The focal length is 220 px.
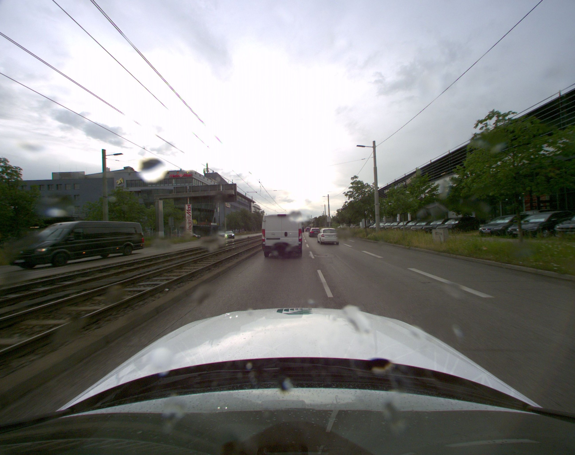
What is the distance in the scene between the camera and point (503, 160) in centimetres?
978

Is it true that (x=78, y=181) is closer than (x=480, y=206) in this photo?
No

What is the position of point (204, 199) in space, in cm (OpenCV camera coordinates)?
(-1322, -399, 3267)

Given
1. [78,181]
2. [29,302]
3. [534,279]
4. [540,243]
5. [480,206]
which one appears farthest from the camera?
[78,181]

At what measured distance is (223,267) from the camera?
7707 mm

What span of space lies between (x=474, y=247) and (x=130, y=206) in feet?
116

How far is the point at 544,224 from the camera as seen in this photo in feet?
43.8

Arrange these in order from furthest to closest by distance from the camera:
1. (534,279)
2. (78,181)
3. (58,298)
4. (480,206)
(78,181) > (480,206) > (534,279) > (58,298)

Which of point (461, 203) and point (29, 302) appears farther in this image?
point (461, 203)

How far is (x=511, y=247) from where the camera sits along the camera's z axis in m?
8.83

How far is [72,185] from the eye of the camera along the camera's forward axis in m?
67.9

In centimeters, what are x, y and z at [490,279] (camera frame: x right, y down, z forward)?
(552, 146, 597)

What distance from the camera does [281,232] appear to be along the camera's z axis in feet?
33.0

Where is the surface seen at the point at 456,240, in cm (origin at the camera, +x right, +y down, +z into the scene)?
(892, 75, 1165)

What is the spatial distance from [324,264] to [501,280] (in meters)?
5.29

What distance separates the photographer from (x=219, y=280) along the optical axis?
6.41 metres

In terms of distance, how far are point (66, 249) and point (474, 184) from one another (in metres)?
20.9

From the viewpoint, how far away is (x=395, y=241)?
55.2 ft

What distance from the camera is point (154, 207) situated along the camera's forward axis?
1245 inches

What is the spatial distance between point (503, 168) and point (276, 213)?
9.06 m

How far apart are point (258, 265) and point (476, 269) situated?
7833mm

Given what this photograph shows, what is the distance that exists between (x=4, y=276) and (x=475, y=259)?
2036 centimetres
